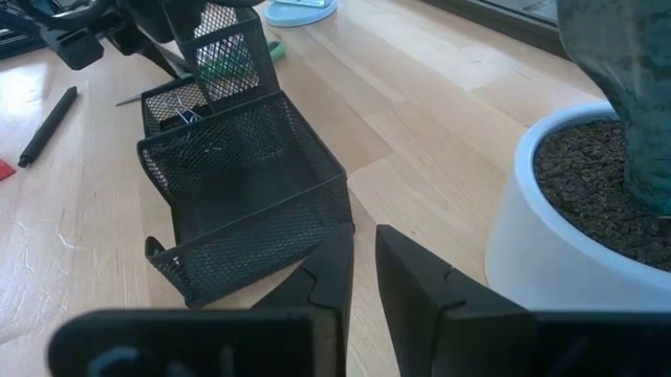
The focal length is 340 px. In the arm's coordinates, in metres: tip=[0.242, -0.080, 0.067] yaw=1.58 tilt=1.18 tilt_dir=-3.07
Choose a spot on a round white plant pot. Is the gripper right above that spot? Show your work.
Round white plant pot: pixel (553, 270)
Where the gripper would land: (381, 347)
Offset right in the picture ≈ 0.067 m
Offset up in the picture ≈ 0.004 m
Picture right, in the arm's axes = (cos(yaw), sin(yaw)) = (cos(1.58), sin(1.58)) = (-0.009, 1.000)
Picture up, in the arm's axes = (-sin(yaw), cos(yaw)) = (-1.000, -0.009)
Move = offset right × picture right + offset up × picture up = 0.067 × (-0.009, 1.000) + 0.004 × (-1.000, -0.009) = (-0.005, 0.067) m
Target = tip + move = (0.242, -0.080) + (-0.005, 0.067) = (0.237, -0.013) m
Distance to move = √((-0.005)² + 0.067²) = 0.067 m
Lined up (within 0.02 m)? 0.067 ≥ 0.02, so no
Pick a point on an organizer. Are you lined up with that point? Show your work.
Organizer: pixel (245, 173)
Where the gripper would land: (381, 347)
Offset right in the picture ≈ -0.090 m
Offset up in the picture ≈ 0.134 m
Picture right, in the arm's axes = (cos(yaw), sin(yaw)) = (cos(1.58), sin(1.58)) = (-0.009, 1.000)
Picture up, in the arm's axes = (-sin(yaw), cos(yaw)) = (-1.000, -0.009)
Move = offset right × picture right + offset up × picture up = -0.090 × (-0.009, 1.000) + 0.134 × (-1.000, -0.009) = (-0.133, -0.091) m
Target = tip + move = (0.242, -0.080) + (-0.133, -0.091) = (0.109, -0.171) m
Distance to move = √((-0.133)² + (-0.091)²) = 0.161 m
Lined up (within 0.02 m)? 0.161 ≥ 0.02, so no
